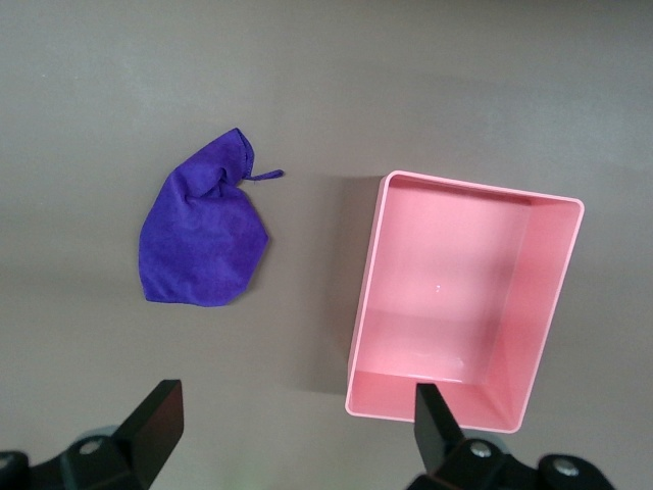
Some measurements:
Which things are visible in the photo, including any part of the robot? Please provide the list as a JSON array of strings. ["purple cloth", "pink bin", "black gripper fingers", "grey surface"]
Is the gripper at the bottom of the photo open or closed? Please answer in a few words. The gripper is open.
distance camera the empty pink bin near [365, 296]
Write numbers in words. forty-nine centimetres
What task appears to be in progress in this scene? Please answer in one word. Tidying
